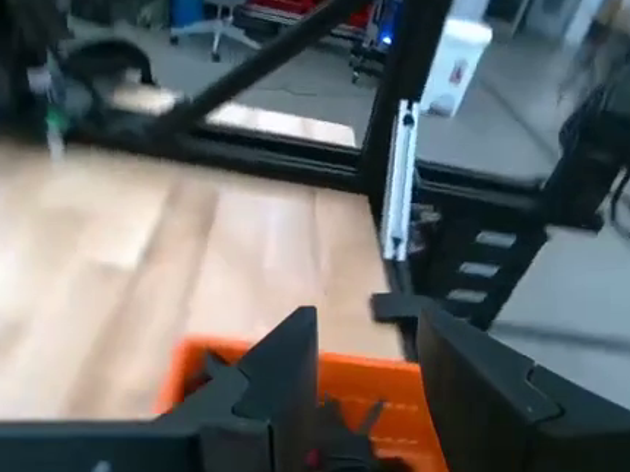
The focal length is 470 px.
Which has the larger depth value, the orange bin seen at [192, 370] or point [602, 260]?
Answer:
Point [602, 260]
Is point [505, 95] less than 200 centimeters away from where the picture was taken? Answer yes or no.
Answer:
No
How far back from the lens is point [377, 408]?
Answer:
~23.3 centimeters
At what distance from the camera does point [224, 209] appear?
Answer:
~43.6 centimeters
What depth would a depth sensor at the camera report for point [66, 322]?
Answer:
~29.7 centimeters
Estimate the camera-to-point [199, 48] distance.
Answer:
~369.1 centimeters
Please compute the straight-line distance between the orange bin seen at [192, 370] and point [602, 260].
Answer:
~226.4 centimeters
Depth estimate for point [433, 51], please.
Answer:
~42.5 centimeters
